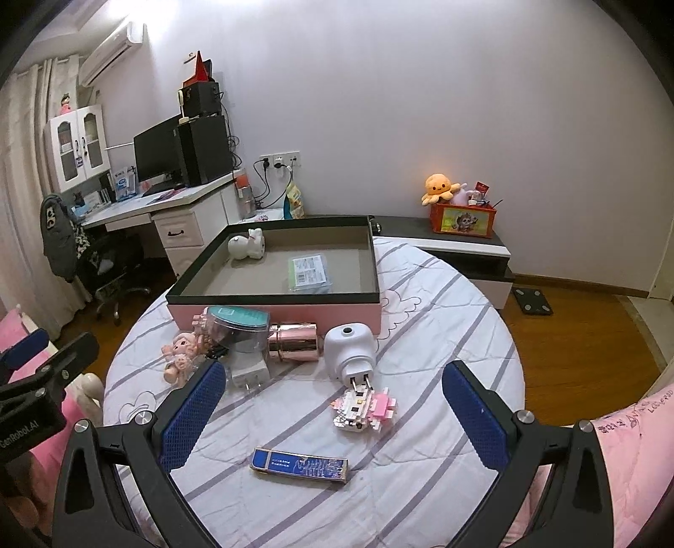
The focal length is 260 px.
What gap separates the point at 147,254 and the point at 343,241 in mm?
2352

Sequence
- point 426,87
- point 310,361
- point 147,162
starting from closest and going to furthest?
point 310,361 < point 426,87 < point 147,162

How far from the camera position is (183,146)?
1023 mm

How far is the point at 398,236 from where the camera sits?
3.915 feet

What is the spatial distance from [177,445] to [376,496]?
165 mm

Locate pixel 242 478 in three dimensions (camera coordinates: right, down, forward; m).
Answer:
(-0.075, 0.159, 0.167)

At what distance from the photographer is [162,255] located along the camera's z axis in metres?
1.97

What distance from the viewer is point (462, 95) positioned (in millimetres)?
927

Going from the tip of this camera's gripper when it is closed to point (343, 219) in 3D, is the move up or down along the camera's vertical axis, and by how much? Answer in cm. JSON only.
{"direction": "up", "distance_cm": 16.2}

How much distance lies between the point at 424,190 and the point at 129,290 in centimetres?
215.8

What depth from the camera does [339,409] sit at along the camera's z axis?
0.692 feet

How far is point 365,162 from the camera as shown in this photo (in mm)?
1273

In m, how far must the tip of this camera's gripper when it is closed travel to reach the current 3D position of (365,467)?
0.12

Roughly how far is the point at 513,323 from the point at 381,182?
1.08 meters

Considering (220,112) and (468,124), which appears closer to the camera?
(468,124)

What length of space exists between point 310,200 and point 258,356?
133.4cm

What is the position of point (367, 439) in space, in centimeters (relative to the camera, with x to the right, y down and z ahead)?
(3.1, 13.0, 19.6)

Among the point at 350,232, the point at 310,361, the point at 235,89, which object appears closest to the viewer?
the point at 310,361

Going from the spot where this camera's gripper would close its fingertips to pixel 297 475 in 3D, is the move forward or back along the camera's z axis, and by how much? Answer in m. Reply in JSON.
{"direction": "forward", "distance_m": 0.035}

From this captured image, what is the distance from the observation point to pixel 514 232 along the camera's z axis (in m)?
1.28

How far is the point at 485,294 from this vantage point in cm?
116.2

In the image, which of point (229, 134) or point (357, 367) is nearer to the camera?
point (357, 367)

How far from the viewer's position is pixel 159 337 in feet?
1.02

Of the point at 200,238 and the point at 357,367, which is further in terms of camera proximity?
the point at 200,238

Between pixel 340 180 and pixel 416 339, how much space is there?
126.0 centimetres

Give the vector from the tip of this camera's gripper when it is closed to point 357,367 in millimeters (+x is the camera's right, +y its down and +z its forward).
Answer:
(21, 33, 93)

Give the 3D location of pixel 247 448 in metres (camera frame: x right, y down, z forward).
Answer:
(-0.075, 0.142, 0.192)
